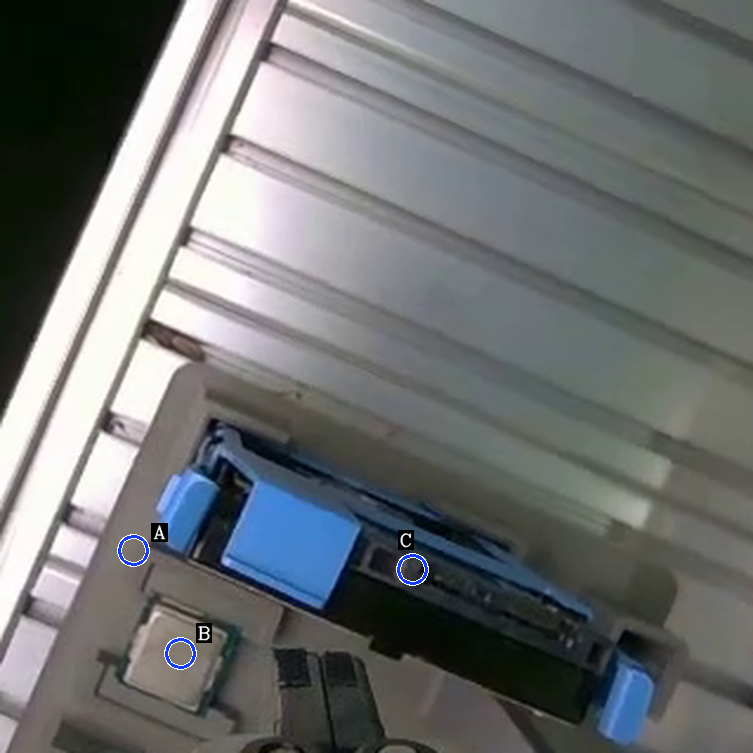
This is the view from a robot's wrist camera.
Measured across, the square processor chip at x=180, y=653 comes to 1.3 inches.
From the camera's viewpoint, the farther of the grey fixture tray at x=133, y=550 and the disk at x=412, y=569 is the grey fixture tray.
